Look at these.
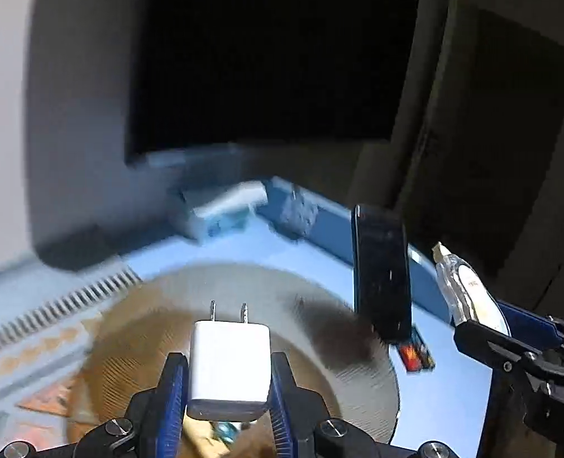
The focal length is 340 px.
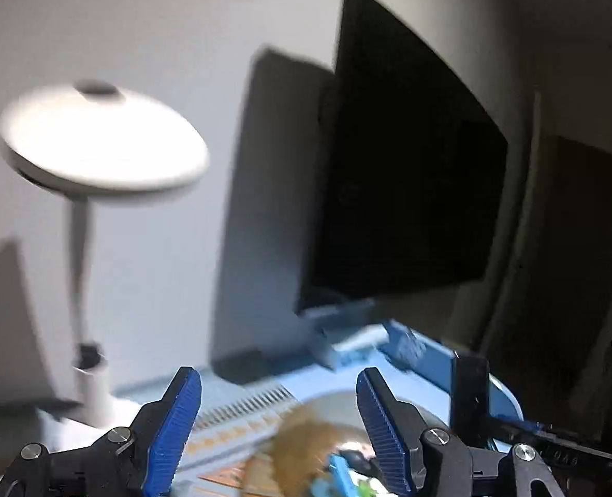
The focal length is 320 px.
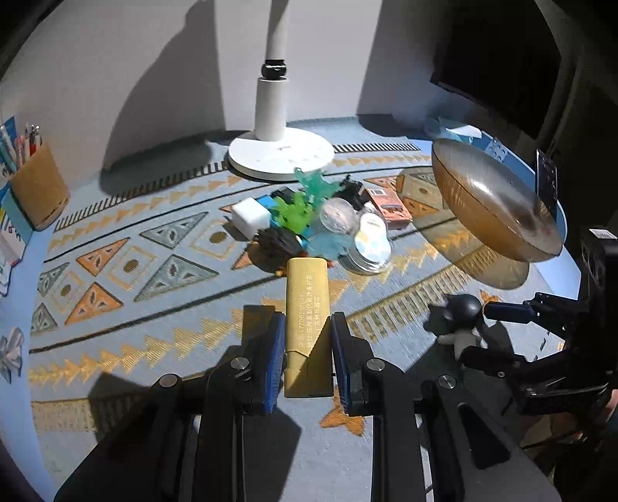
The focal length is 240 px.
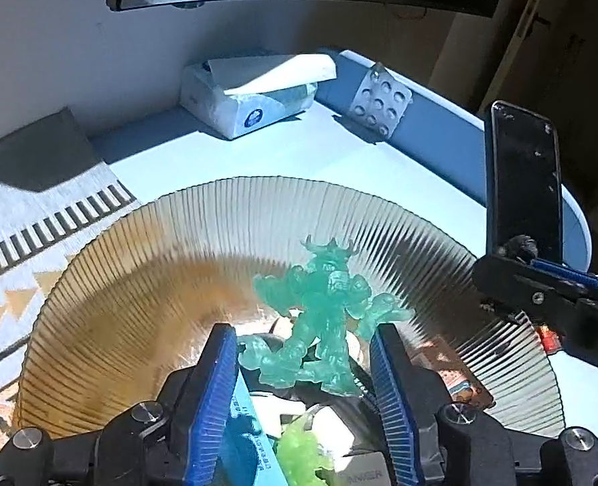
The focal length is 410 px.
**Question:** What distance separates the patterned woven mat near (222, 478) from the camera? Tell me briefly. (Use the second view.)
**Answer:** Somewhere near 0.313 m.

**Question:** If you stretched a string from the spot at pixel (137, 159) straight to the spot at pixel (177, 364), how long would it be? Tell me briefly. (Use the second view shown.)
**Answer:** It's about 0.399 m.

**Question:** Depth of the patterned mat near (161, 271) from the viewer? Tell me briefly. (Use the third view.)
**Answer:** The patterned mat near (161, 271) sits about 0.196 m away.

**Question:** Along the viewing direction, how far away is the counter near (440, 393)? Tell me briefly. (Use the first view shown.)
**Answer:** The camera is 0.378 m from the counter near (440, 393).

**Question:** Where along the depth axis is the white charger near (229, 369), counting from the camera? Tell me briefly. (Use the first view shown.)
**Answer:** About 0.101 m from the camera.

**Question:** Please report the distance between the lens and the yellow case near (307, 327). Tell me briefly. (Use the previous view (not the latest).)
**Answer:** That's 0.114 m.

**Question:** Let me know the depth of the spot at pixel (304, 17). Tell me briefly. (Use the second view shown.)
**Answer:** 0.447 m from the camera.

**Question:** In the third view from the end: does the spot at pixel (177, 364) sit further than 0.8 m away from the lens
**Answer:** Nope

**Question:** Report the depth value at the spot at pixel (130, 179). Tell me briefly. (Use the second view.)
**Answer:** It's 0.158 m away.

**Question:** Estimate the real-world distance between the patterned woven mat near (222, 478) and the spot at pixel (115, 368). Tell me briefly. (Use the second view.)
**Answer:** It comes to 0.231 m.

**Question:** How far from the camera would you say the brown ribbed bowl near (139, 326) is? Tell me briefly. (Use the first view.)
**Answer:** I'd estimate 0.296 m.

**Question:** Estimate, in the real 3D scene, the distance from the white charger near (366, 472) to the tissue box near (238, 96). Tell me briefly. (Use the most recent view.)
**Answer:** Roughly 0.343 m in a straight line.

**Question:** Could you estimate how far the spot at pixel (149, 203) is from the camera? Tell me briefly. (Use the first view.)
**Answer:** That's 0.525 m.

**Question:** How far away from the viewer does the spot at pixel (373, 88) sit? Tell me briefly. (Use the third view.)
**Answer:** Roughly 0.391 m.

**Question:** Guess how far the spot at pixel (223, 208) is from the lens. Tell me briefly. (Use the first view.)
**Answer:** About 0.547 m.

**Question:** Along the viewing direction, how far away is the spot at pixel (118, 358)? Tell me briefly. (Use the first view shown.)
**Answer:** About 0.255 m from the camera.

